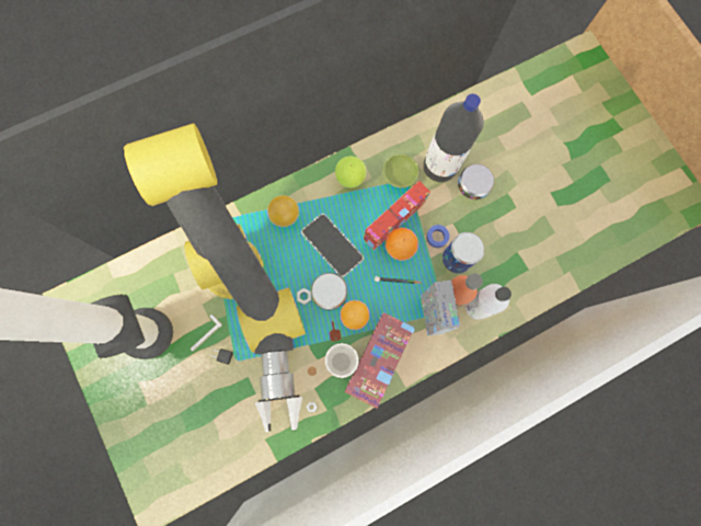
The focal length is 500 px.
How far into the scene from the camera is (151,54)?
2.334 meters

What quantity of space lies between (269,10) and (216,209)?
1869 mm

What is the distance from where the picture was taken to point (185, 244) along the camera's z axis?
1036mm

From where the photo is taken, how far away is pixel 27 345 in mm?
2028

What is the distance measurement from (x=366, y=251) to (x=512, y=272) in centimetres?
35.6

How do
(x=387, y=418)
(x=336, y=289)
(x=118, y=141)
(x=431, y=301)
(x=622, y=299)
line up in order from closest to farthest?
1. (x=431, y=301)
2. (x=336, y=289)
3. (x=118, y=141)
4. (x=622, y=299)
5. (x=387, y=418)

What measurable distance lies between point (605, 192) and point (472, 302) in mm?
478

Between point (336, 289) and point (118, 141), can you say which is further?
point (118, 141)

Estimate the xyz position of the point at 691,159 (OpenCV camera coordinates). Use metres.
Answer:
(0.864, -0.262, 1.275)

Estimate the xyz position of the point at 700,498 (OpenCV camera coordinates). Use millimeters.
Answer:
(1373, 922, 1977)

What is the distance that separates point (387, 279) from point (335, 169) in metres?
0.295

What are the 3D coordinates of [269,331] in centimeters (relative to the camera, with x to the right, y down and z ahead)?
(-16.8, 14.3, 105.0)

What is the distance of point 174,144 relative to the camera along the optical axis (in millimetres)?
828

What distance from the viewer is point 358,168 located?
119.7 centimetres

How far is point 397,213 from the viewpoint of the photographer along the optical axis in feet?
3.789

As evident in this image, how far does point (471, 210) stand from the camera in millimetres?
1252

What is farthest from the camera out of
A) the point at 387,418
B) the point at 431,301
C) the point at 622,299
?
the point at 387,418

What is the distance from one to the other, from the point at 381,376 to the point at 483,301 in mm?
270

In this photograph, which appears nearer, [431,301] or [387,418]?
[431,301]

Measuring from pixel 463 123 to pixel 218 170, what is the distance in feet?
3.063

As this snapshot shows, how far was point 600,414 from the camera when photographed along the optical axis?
2036 mm

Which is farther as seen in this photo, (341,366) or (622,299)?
(622,299)

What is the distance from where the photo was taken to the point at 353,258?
120.7 centimetres
